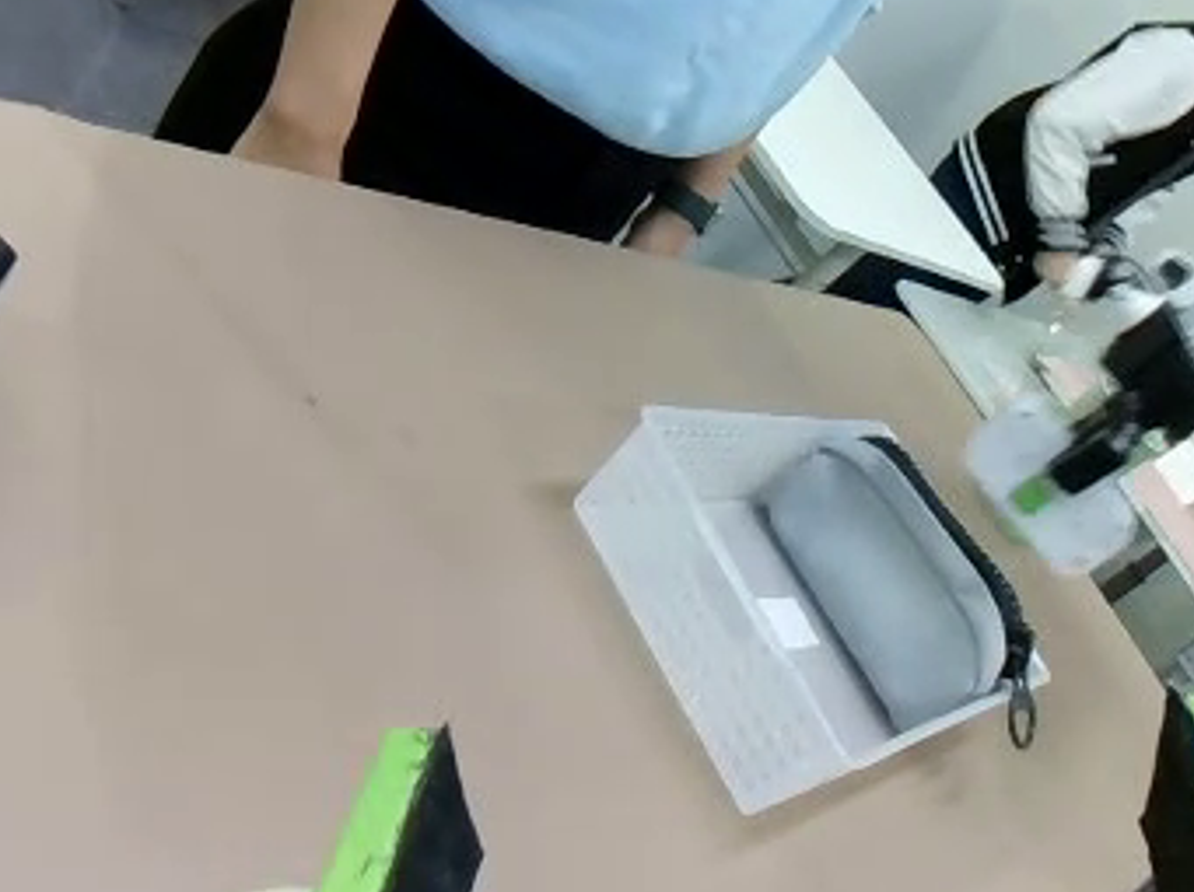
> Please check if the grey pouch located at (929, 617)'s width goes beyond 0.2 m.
No.
